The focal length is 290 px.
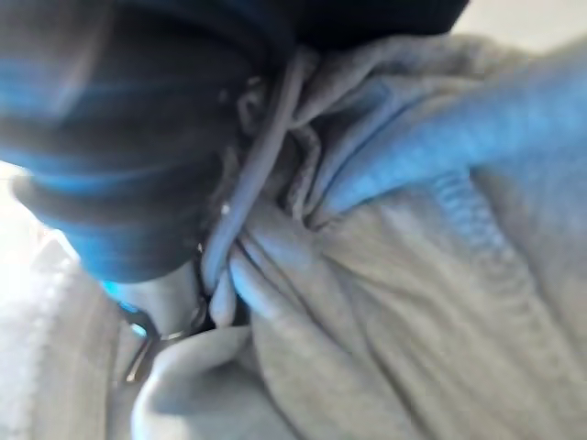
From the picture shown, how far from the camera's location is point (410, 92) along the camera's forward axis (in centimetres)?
8.1

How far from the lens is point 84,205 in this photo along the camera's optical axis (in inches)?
2.47

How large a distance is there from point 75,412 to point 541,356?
141 millimetres

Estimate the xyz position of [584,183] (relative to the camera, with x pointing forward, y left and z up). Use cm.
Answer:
(7.7, -8.2, 1.4)

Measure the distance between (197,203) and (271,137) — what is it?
0.025m

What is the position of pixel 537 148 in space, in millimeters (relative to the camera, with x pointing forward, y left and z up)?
(71, -63, 21)

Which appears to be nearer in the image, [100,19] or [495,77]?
[100,19]

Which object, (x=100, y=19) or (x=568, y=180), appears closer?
(x=100, y=19)

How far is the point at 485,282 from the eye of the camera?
0.282 feet

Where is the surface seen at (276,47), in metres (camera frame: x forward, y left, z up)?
(0.064, 0.001, 0.041)

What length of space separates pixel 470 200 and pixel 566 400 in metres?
0.065

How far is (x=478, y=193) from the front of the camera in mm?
86

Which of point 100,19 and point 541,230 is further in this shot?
point 541,230

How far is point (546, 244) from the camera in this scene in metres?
0.085

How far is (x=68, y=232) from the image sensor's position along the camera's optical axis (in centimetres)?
6.6

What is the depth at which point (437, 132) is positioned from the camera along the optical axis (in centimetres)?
7.5

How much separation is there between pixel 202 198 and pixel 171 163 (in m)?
0.014

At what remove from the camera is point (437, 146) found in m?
0.076

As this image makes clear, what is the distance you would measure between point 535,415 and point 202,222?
0.112 metres

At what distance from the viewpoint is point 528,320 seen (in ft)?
0.278

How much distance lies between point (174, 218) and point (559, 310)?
11.3cm
